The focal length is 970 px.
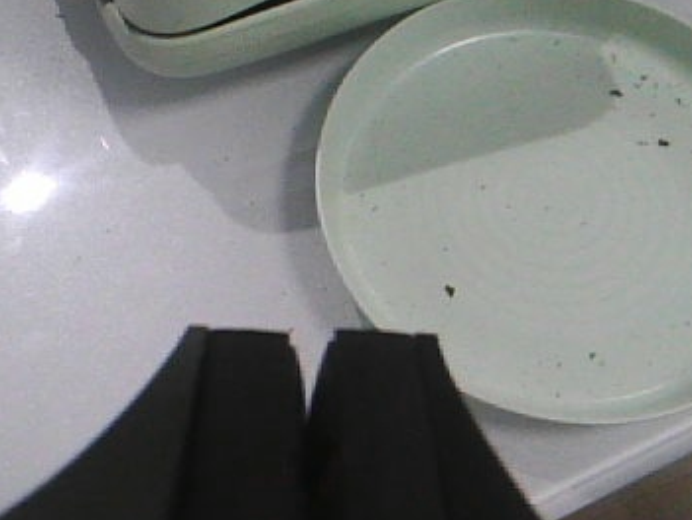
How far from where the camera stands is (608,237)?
383 millimetres

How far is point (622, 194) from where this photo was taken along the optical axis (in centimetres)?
39.1

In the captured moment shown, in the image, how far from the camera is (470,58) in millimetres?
412

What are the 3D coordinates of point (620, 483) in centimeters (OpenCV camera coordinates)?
(9.7, 7.9, 35.7)

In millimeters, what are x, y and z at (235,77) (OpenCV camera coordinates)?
(-47, -78, 411)

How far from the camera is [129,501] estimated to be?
8.1 cm

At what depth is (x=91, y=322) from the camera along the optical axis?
0.37 metres

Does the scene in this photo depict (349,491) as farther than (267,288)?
No

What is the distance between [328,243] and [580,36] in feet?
0.51

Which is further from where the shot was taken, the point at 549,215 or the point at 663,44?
the point at 663,44

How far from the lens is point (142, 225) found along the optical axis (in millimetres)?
384

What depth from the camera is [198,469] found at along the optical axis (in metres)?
0.09

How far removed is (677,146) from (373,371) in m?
0.33

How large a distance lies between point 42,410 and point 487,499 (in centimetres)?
29.6

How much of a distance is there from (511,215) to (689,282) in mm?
70

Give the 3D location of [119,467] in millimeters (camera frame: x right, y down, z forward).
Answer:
(-20, 18, 86)

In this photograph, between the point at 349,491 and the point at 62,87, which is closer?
the point at 349,491

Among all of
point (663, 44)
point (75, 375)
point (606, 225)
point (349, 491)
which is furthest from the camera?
point (663, 44)

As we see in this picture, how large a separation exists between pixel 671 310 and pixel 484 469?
0.984 ft

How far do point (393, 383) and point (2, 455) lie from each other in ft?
0.92

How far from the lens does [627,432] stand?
1.179 feet

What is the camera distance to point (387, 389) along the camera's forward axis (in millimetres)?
104

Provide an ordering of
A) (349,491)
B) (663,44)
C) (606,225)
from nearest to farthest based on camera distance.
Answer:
1. (349,491)
2. (606,225)
3. (663,44)
